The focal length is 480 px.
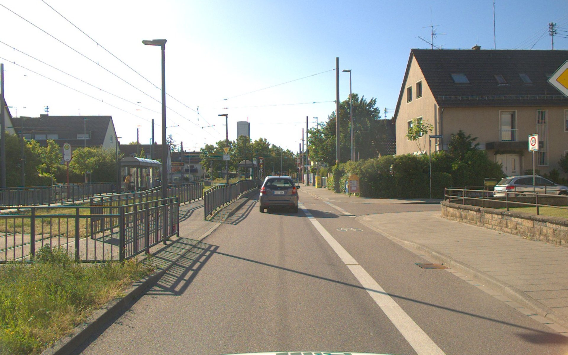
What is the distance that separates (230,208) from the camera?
68.5ft

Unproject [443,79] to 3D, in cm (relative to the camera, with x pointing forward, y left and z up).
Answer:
(3453, -1123, 658)

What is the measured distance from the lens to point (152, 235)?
30.5 feet

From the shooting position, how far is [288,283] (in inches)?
275

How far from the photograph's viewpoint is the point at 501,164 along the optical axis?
3106 centimetres

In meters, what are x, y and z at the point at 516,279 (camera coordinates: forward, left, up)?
(6.72, -3.21, -1.41)

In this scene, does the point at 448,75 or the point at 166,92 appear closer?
the point at 166,92

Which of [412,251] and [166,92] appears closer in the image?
[412,251]

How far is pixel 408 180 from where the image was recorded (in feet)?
98.9

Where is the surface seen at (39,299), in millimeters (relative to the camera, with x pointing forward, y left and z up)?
(5122, 2671, -1281)

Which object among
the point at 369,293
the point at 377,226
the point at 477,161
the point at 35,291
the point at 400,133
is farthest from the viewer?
the point at 400,133

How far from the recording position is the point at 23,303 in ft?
16.2

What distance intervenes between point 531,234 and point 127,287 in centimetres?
877

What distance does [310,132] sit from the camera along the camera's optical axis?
164ft

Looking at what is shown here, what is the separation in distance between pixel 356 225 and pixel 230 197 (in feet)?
36.9

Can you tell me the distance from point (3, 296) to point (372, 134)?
45471 mm

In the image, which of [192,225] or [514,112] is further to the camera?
[514,112]

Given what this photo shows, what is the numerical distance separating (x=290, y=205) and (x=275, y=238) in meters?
7.12

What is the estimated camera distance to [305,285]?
6836 millimetres

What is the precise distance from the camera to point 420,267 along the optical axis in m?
8.27

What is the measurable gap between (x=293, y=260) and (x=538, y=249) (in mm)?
4615

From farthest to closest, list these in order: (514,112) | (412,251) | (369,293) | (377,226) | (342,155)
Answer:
1. (342,155)
2. (514,112)
3. (377,226)
4. (412,251)
5. (369,293)

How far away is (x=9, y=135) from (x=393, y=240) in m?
42.0
